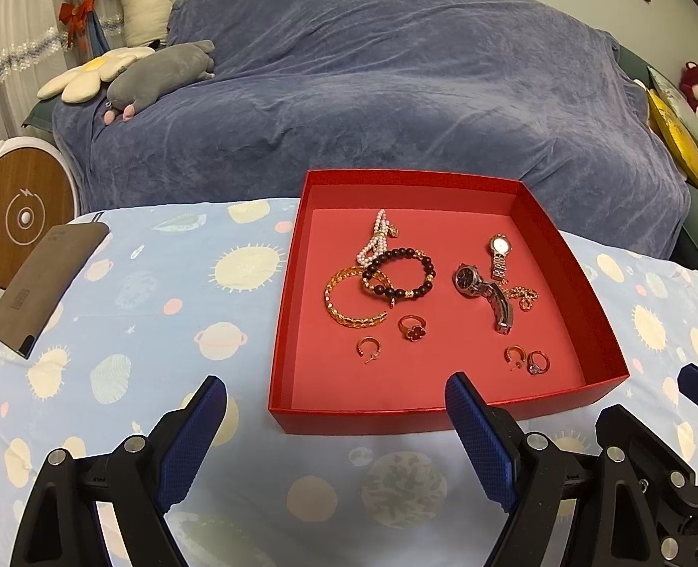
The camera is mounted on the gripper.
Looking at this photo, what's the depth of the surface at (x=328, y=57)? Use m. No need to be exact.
0.84
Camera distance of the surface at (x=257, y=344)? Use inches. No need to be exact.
9
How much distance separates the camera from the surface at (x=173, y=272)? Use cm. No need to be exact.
27
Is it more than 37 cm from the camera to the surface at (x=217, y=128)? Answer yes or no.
Yes
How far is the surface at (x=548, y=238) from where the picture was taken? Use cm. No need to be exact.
26
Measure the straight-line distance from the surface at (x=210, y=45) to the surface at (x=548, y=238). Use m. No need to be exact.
1.26
